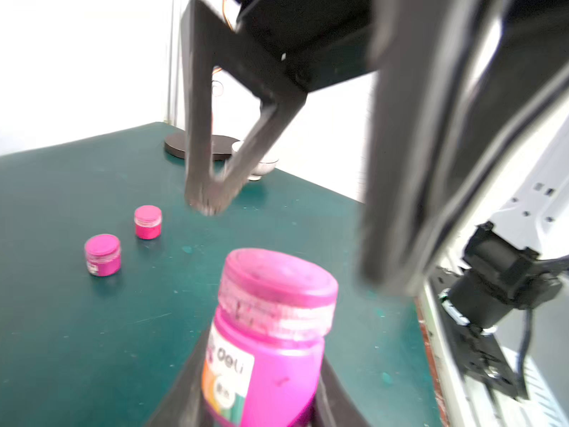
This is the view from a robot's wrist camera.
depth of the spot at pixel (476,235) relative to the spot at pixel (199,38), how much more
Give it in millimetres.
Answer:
285
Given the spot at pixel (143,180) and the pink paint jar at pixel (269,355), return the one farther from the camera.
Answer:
spot at pixel (143,180)
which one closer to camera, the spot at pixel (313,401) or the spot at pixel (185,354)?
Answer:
spot at pixel (313,401)
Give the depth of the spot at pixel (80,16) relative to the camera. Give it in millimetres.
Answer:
401
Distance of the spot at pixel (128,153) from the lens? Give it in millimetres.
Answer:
480
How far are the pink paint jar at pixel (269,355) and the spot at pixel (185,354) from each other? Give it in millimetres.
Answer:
213
